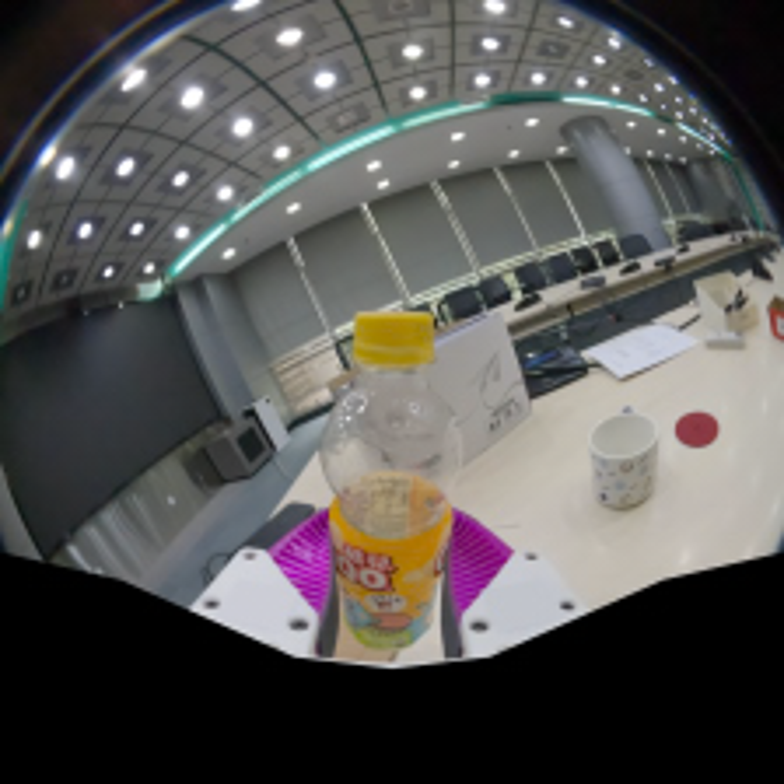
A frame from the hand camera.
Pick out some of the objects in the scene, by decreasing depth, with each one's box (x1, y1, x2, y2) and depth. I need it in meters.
black office chair: [480, 276, 511, 308], 4.812 m
black office chair: [438, 287, 483, 322], 4.701 m
black office chair: [570, 245, 598, 276], 4.679 m
black office chair: [595, 242, 620, 266], 4.661 m
black office chair: [546, 252, 578, 284], 4.644 m
black office chair: [514, 262, 550, 294], 4.590 m
white box: [252, 399, 290, 452], 3.985 m
black screen: [238, 427, 266, 462], 3.507 m
white box: [427, 312, 532, 466], 0.518 m
white patterned mug: [588, 410, 658, 511], 0.311 m

